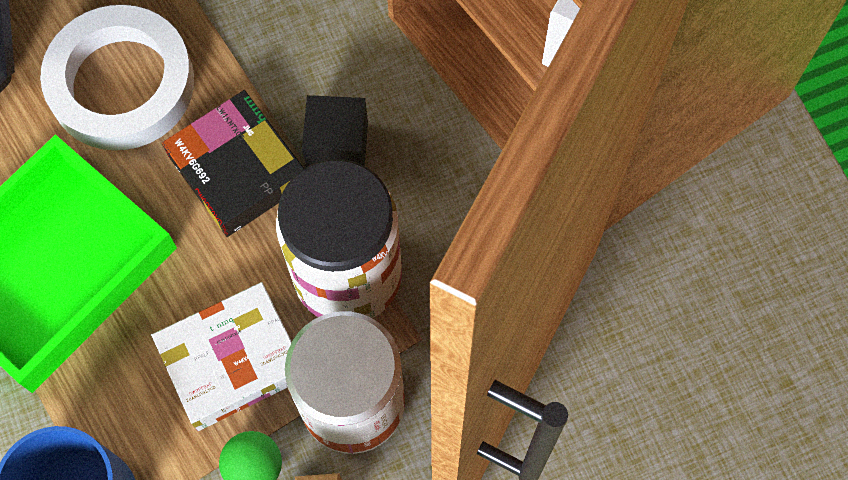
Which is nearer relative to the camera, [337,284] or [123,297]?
[337,284]

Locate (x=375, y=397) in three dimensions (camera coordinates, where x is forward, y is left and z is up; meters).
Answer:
(0.793, 0.030, -0.099)

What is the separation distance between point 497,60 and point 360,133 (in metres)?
0.137

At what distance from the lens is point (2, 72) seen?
3.218 ft

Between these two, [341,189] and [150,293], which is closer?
[341,189]

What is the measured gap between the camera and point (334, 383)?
0.796 meters

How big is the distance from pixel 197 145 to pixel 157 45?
0.312 feet

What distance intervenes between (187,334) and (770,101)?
1.527 ft

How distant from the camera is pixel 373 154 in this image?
3.188ft

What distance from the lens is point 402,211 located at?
0.956 meters

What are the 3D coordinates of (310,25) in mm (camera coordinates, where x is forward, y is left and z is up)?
(1010, 91, 171)

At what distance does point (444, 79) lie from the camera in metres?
0.988

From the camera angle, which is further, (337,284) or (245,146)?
(245,146)

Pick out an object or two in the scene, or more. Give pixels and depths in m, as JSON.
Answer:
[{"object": "box", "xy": [226, 356], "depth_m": 0.887}, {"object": "cube", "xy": [335, 129], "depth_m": 0.928}]

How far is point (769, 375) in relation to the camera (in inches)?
35.87

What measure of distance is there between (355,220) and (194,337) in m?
0.165

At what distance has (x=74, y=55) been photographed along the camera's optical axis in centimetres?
98.0

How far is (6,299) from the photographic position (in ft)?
3.047
